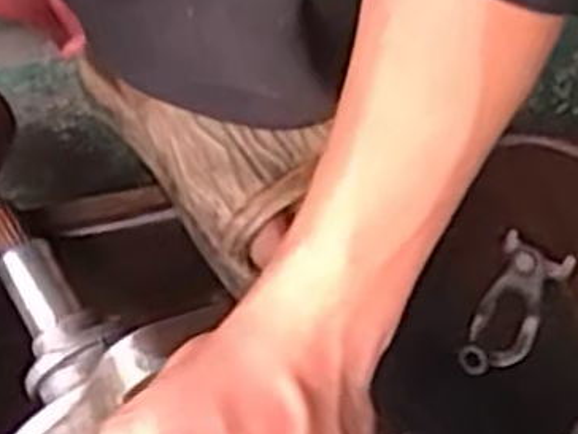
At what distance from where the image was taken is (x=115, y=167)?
66.7cm

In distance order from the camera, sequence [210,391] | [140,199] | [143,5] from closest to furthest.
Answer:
1. [210,391]
2. [143,5]
3. [140,199]

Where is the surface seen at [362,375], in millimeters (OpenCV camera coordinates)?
(26, 55, 381)

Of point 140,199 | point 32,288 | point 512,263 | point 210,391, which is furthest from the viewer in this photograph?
point 512,263

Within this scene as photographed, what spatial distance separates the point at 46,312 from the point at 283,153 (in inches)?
5.09

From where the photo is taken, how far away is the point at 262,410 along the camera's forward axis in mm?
352

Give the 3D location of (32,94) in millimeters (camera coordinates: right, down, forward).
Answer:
(-161, -77, 684)

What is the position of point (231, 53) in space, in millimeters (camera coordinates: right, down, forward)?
(-22, -61, 410)

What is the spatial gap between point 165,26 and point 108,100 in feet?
0.494

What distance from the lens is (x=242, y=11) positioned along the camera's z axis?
1.249 ft

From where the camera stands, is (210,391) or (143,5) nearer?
(210,391)

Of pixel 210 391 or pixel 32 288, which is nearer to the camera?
pixel 210 391

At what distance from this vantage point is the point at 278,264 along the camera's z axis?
365 millimetres

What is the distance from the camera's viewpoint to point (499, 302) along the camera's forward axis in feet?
2.008

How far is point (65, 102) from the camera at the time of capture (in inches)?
26.91

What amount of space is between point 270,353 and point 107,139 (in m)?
0.339

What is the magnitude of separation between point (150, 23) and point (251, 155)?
0.281ft

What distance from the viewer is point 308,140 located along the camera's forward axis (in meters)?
0.512

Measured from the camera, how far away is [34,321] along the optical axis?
49.2 centimetres

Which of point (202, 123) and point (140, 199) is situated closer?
point (202, 123)

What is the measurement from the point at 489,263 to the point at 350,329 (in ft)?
0.896

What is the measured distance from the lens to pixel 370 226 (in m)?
0.350

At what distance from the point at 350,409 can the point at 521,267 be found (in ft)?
0.862
